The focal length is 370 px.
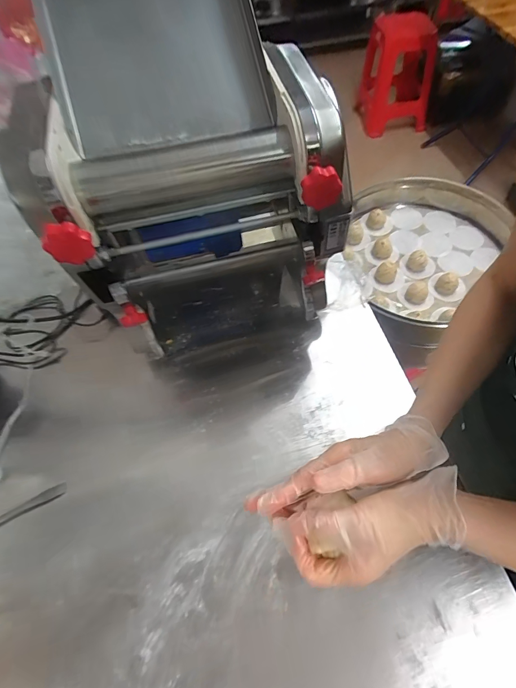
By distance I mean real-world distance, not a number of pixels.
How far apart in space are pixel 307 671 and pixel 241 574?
0.14 meters

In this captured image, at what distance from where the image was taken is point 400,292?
3.117ft

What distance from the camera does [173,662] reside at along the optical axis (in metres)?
0.44

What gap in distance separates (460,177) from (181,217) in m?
2.30

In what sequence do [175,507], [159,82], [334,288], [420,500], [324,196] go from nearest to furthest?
[420,500] → [324,196] → [175,507] → [334,288] → [159,82]

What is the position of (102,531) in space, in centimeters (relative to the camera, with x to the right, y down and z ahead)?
(-21.3, 26.8, 53.8)

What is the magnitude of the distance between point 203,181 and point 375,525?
40.5 centimetres

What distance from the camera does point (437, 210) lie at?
3.492 feet

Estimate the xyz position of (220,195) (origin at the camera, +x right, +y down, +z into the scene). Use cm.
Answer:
(-3.9, -17.8, 46.7)

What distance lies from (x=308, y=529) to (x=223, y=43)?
2.891 ft

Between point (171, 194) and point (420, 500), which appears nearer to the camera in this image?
point (420, 500)

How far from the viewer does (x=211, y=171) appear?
0.45m

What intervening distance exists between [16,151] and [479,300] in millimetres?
472

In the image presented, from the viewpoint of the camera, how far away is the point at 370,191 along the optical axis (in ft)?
3.47

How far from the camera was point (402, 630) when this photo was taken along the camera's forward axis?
422mm

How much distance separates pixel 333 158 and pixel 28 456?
2.471 ft

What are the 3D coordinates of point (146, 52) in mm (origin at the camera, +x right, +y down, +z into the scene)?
(-180, -494, 690)

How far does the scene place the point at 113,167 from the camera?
17.37 inches

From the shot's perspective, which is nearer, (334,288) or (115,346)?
(334,288)

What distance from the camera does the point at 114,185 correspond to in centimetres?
44.3

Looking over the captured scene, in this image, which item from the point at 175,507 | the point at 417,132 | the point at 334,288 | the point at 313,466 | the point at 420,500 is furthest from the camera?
the point at 417,132

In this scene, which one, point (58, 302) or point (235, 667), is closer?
point (235, 667)

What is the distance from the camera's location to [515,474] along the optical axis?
15.06 inches
